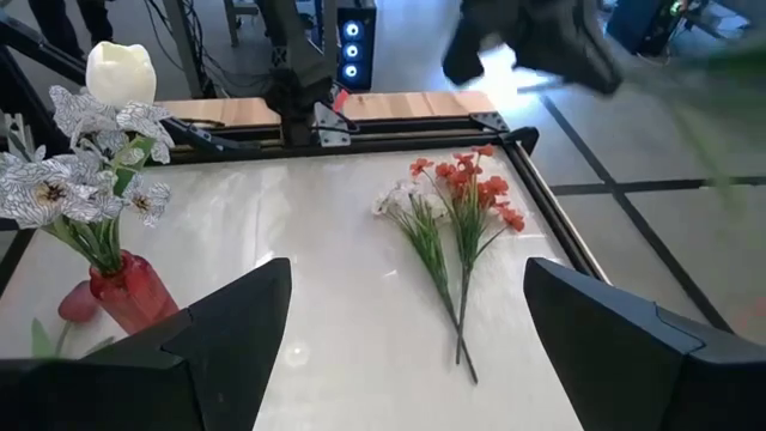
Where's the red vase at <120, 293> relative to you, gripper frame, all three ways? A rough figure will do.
25 centimeters to the left, 14 centimeters down, 20 centimeters forward
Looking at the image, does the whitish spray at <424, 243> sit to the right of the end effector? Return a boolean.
true
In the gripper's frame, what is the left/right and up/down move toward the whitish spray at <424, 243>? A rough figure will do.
5 centimeters to the right, 17 centimeters down
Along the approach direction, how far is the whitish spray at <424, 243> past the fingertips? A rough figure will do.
39 centimeters
